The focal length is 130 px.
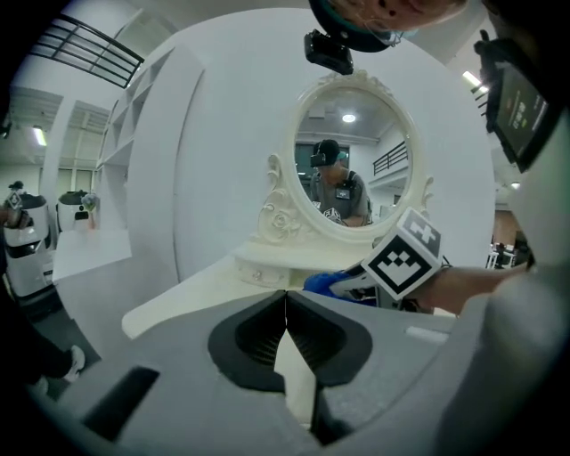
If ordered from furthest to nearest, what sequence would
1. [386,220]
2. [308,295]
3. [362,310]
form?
1. [386,220]
2. [308,295]
3. [362,310]

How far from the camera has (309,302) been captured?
0.08 metres

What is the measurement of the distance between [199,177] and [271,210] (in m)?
0.41

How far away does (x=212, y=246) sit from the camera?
0.59 meters

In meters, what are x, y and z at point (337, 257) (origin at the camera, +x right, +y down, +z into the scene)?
(0.185, 0.111, 0.437)

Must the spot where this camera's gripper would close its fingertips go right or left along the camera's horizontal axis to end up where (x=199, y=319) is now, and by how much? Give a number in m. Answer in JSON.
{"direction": "left", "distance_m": 0.055}

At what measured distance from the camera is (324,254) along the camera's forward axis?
0.45 meters

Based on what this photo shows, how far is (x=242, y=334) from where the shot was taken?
0.184 feet

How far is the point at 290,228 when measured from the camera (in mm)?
459

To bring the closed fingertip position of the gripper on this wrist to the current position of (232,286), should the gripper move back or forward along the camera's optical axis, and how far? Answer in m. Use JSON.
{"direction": "forward", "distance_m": 0.253}

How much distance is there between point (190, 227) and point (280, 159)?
548 millimetres

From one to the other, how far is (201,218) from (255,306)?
0.63 m

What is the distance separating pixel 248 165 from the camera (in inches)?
18.80

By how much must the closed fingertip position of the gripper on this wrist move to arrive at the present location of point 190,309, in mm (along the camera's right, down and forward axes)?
(-227, 142, 134)

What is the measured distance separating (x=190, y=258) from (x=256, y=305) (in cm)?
75.1

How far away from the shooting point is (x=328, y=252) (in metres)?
0.45

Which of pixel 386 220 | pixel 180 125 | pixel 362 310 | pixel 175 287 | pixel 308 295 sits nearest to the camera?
pixel 362 310

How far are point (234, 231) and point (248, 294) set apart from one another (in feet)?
0.95

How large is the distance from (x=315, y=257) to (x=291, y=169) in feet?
0.99

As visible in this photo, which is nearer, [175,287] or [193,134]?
[175,287]

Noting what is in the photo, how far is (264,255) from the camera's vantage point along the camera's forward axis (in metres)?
0.40

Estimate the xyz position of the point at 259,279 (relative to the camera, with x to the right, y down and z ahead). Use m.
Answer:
(-0.072, 0.156, 0.370)

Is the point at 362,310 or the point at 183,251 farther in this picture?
the point at 183,251

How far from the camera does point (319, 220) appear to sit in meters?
0.43

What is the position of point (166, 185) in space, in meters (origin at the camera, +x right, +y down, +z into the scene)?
(-0.601, -0.205, 0.535)

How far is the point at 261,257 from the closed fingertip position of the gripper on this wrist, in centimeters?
28.3

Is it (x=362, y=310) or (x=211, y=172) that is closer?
(x=362, y=310)
